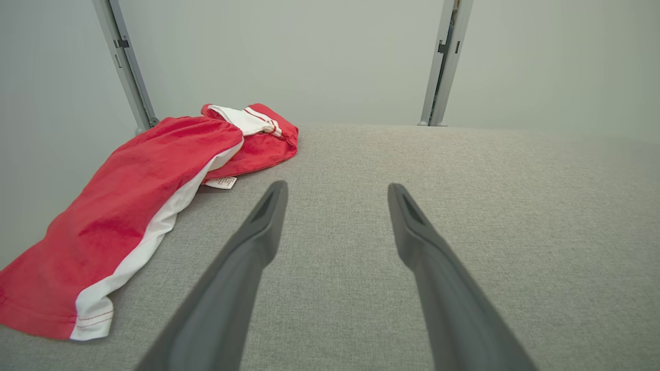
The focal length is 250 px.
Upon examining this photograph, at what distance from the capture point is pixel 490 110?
0.86 meters

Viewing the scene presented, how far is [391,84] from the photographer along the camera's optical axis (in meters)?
0.83

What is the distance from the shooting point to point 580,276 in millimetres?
226

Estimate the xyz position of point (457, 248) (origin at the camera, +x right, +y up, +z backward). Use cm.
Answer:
(12.9, -7.2, -25.2)

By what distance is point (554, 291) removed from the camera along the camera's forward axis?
21.7 centimetres

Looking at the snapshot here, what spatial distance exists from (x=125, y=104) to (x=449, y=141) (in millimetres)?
885

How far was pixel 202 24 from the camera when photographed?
74.5 cm

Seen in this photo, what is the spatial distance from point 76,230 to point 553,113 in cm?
121.5

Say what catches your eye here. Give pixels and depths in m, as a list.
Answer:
- garment [134, 206]: 0.248 m

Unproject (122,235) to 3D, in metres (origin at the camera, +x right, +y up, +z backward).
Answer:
(-0.205, -0.058, -0.240)

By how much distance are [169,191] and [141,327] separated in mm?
129

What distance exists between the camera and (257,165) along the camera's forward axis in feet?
1.15

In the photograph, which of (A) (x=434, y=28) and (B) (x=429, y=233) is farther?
(A) (x=434, y=28)

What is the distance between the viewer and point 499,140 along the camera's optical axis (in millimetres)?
463

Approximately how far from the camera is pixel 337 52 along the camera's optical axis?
782 millimetres

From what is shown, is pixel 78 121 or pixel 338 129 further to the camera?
pixel 78 121

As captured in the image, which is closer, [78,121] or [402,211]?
[402,211]

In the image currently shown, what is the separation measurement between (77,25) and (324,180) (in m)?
0.75
